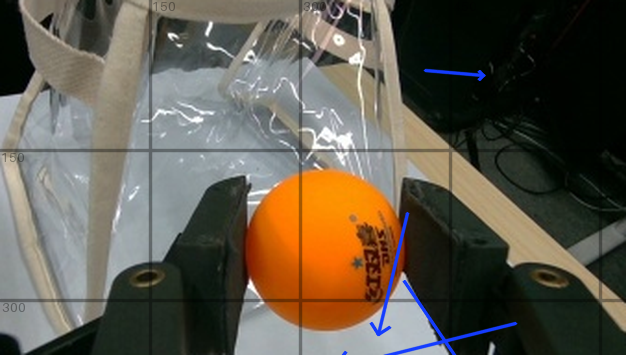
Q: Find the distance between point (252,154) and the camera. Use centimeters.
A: 37.6 cm
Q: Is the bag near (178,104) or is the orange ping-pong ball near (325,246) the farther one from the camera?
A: The bag
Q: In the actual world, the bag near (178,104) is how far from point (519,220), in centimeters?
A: 37.3 cm
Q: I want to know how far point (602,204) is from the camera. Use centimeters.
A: 155.2 cm
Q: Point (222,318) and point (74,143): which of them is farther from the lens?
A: Point (74,143)
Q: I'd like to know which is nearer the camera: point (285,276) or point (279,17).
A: Point (285,276)
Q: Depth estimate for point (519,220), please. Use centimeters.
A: 43.6 cm
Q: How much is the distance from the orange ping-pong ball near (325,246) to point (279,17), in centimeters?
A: 10.6 cm
